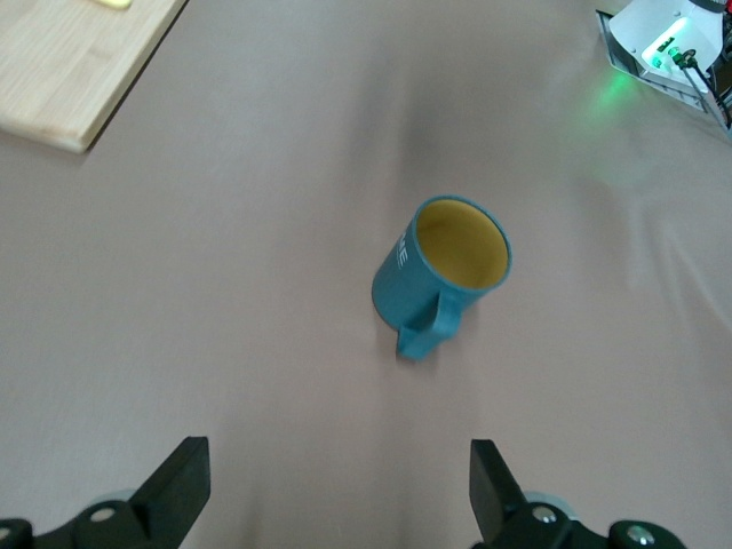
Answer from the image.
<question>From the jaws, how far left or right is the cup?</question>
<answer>Best guess: 0.076 meters to the right.</answer>
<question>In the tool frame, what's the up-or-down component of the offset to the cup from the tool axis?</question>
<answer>0.063 meters up in the tool frame.</answer>
